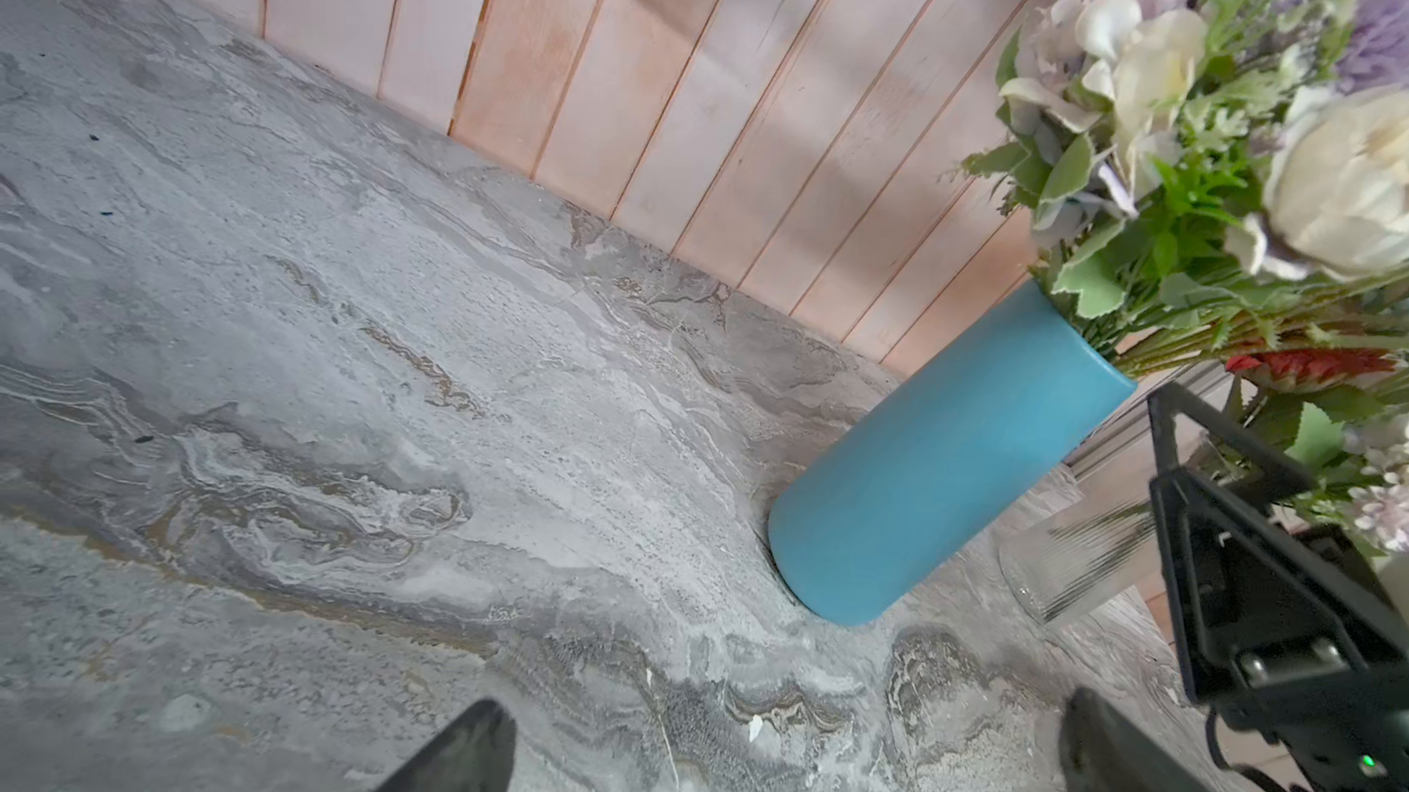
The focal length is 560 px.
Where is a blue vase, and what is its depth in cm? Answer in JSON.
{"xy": [1017, 391], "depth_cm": 26.6}
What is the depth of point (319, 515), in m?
0.227
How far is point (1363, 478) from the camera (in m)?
0.335
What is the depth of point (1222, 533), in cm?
21.5
